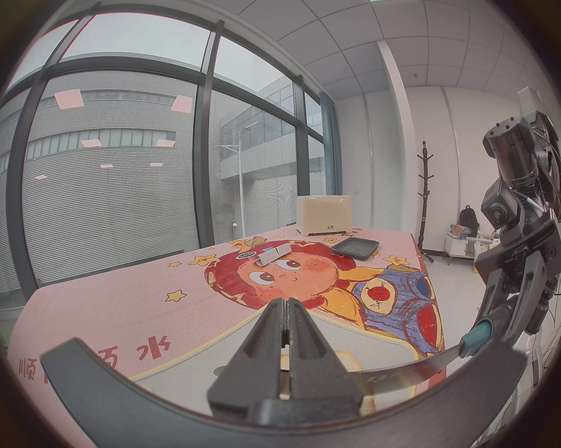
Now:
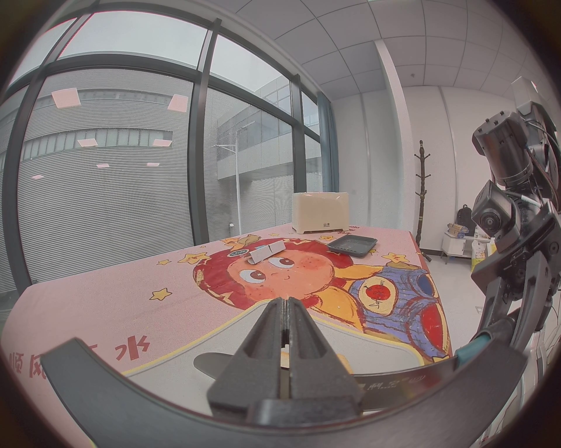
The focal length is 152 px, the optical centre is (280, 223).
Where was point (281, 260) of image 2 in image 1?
[288, 262]
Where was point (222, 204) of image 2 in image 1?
[225, 204]
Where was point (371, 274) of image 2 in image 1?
[373, 276]
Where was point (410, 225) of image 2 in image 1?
[413, 226]
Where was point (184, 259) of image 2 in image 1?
[194, 261]
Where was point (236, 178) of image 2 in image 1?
[239, 178]
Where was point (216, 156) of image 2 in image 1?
[219, 156]
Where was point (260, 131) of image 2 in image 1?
[263, 132]
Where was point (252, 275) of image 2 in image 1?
[261, 277]
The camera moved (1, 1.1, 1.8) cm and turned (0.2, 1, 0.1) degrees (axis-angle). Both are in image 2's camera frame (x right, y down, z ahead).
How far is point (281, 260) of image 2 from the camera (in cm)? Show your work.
Same point in image 1: (288, 262)
Lens distortion: small
With the camera's turn undone = (288, 262) rotated by (-0.2, -1, -0.1) degrees = (285, 263)
Parallax in x = 285 - 281 = 4 px, too small to triangulate
Depth by eye ≈ 33.7 cm
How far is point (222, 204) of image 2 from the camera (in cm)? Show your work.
Same point in image 1: (225, 204)
Lens distortion: small
With the camera's turn undone = (225, 204) rotated by (-0.2, -1, -0.1) degrees = (222, 205)
Parallax in y = 205 - 204 = 1 px, too small to triangulate
Depth by eye ≈ 125.3 cm
